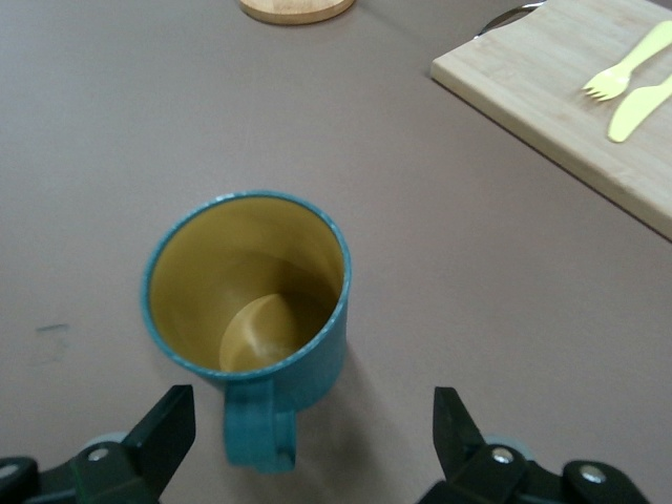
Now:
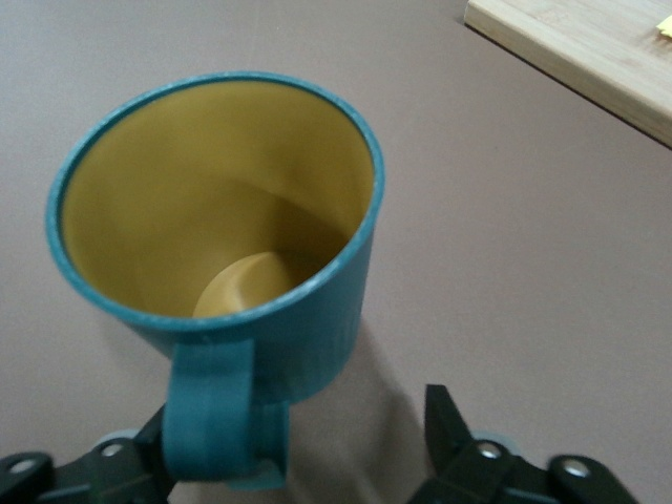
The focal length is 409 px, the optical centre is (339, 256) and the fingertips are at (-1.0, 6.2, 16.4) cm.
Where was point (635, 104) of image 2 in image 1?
[566, 155]
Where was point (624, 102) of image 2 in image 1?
[558, 152]
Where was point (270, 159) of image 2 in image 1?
[275, 238]
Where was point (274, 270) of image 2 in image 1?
[279, 309]
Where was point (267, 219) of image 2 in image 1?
[273, 273]
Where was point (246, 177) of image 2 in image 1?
[258, 249]
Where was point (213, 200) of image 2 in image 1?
[235, 266]
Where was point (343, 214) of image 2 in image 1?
[327, 272]
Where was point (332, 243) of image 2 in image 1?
[321, 288]
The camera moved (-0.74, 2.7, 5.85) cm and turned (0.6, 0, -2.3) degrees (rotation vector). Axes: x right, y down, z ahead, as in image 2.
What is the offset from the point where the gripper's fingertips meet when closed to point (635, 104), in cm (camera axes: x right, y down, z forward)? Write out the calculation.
Same point in image 1: (566, 155)
Lens distortion: small
Corrected for the turn = (566, 155) rotated by (-0.6, 0, 2.3) degrees = (569, 169)
Disparity in x = 569 − 635 = -66 px
Pixels from centre = 569 − 339 = 230 px
Depth = (focal length × move right − pixels from centre × move ahead) ÷ disparity = (409 × (-0.74) − 230 × 5.85) ÷ (-66) = (-302.66 − 1345.5) ÷ (-66) = -1648.16 ÷ (-66) = 25.0 cm
Right of the camera ≈ 18.4 cm
Down from the camera ≈ -9.4 cm
Offset = (right, down, depth) − fingertips = (18.4, -9.4, 25.0) − (-1.0, 6.2, 16.4) = (19.4, -15.6, 8.6) cm
Is that point where the fingertips would close? no
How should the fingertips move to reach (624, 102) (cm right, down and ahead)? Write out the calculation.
Same point in image 1: (558, 152)
Lens distortion: small
Corrected for the turn = (558, 152) rotated by (-0.6, 0, 2.3) degrees = (561, 165)
Disparity in x = 561 − 624 = -63 px
Pixels from centre = 561 − 339 = 222 px
Depth = (focal length × move right − pixels from centre × move ahead) ÷ disparity = (409 × (-0.74) − 222 × 5.85) ÷ (-63) = (-302.66 − 1298.7) ÷ (-63) = -1601.36 ÷ (-63) = 25.4 cm
Right of the camera ≈ 17.9 cm
Down from the camera ≈ -9.7 cm
Offset = (right, down, depth) − fingertips = (17.9, -9.7, 25.4) − (-1.0, 6.2, 16.4) = (18.9, -15.9, 9.0) cm
Is that point where the fingertips would close? no
